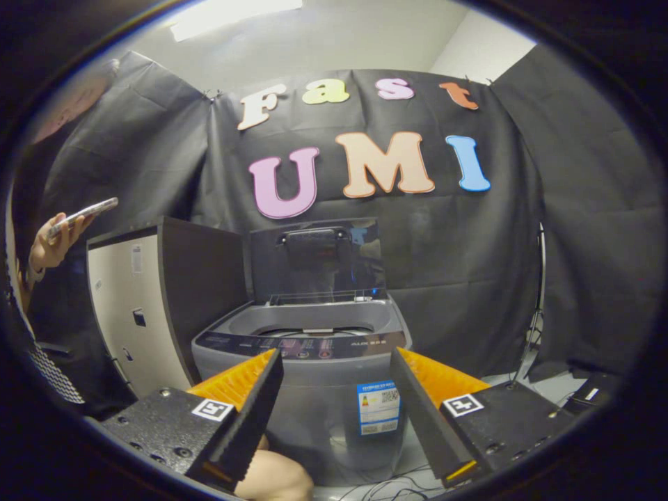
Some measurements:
**Question:** is the camera less than 50 cm away from the spot at (394, 185)
(Y/N)
**Answer:** N

**Question:** what is distance of the spot at (341, 374) to the camera
In cm, please.
**Answer:** 24.0

**Question:** depth from camera for the spot at (214, 126)
In cm, please.
**Answer:** 82.7

**Question:** Distance from the spot at (394, 185) to the spot at (454, 274), in cm?
**Answer:** 42.1

**Question:** What's the camera's distance to the spot at (347, 264), in cm?
**Answer:** 55.0

**Question:** What distance is the spot at (454, 274) from the camera at, in cm?
**Answer:** 72.8

**Question:** which one closer to camera, the spot at (179, 255) or the spot at (504, 131)?
**Answer:** spot at (179, 255)

**Question:** Can you estimate how far the spot at (347, 264) is from the spot at (504, 131), in cm?
**Answer:** 104.2

